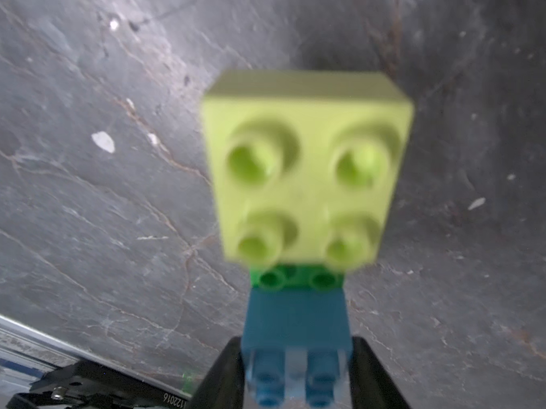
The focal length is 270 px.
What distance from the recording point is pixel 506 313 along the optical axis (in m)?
0.156

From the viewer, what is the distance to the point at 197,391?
0.238 ft

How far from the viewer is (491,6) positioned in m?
0.063

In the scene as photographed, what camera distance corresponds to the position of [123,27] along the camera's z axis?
0.076 m

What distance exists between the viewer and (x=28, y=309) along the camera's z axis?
0.581 feet

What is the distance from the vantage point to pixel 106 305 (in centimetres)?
17.0

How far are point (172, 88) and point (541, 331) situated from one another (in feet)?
0.846

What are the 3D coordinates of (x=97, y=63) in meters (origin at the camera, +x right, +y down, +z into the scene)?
(-0.050, -0.038, 0.083)

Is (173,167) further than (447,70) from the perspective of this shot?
Yes

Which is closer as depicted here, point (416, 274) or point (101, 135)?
point (101, 135)

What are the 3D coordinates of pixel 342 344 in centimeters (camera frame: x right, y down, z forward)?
(2.1, 3.9, 8.1)

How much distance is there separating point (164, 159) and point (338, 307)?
0.255ft

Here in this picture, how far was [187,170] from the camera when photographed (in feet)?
0.343

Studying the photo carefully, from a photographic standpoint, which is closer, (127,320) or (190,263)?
(190,263)

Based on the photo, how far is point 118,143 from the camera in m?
0.099

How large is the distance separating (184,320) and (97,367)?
105 mm

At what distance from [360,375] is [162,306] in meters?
0.129

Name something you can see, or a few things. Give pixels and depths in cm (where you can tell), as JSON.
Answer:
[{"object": "yellow-green brick", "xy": [305, 162]}, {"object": "blue brick", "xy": [297, 320], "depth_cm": 8.7}]
